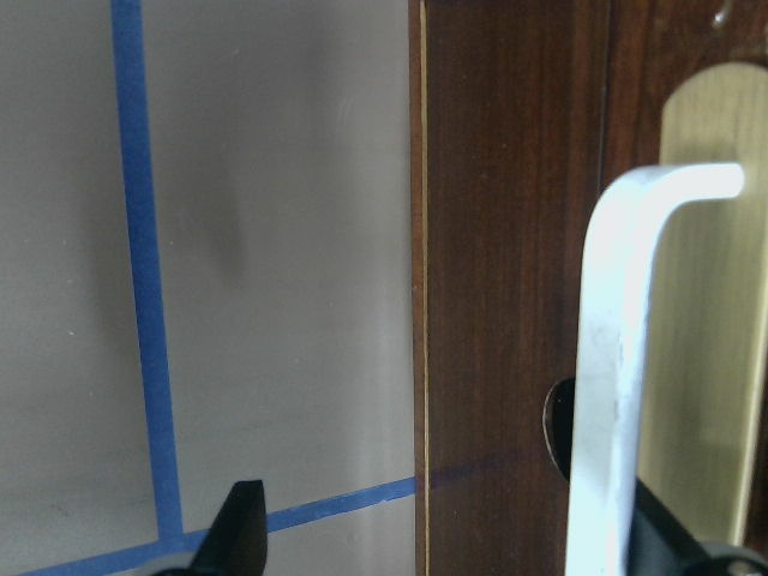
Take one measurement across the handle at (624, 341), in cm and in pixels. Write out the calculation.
Real span ≈ 8.7 cm
Edge pixels: (567, 529), (679, 165)
Span in pixels = √((679 − 567)² + (529 − 165)²) = 381 px
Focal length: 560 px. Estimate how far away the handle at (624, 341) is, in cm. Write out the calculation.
Distance = focal length × real span / span in pixels = 560 × 8.7 / 381 = 12.8 cm
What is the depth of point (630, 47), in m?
0.149
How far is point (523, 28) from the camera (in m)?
0.182
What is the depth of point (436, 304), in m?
0.251
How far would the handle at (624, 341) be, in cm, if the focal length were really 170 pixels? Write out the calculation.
Distance = focal length × real span / span in pixels = 170 × 8.7 / 381 = 3.9 cm
